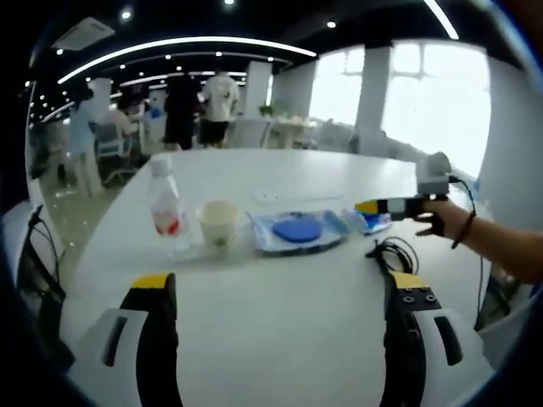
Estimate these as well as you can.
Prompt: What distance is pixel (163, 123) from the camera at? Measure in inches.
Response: I'd estimate 114.7 inches.

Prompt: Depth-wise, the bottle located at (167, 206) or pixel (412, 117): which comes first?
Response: The bottle located at (167, 206) is nearer the lens.

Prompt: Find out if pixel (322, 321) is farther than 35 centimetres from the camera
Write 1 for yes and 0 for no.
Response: 0

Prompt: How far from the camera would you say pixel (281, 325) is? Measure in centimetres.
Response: 19.5 centimetres or so.

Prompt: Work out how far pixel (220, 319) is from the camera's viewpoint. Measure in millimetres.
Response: Estimated at 190 millimetres.

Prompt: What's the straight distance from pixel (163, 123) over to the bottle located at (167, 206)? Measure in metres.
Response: Roughly 3.825 metres in a straight line.

